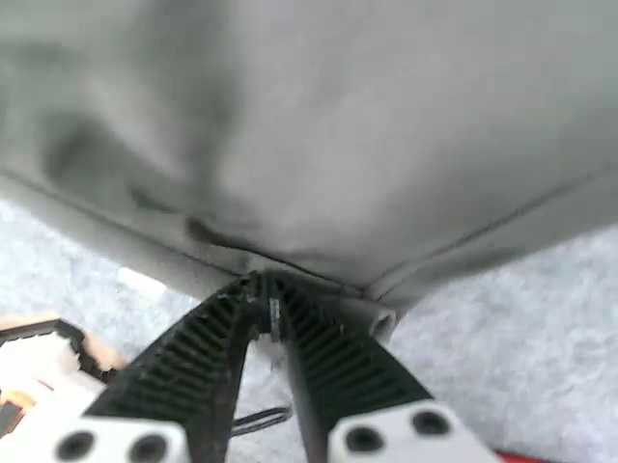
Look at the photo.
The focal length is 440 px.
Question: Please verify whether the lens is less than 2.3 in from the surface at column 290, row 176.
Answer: No.

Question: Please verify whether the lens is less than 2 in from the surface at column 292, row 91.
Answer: No.

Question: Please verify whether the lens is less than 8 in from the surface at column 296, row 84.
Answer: Yes.

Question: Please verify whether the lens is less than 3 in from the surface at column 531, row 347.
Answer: No.

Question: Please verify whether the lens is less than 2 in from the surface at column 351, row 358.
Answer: No.

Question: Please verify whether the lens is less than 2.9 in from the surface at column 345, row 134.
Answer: No.

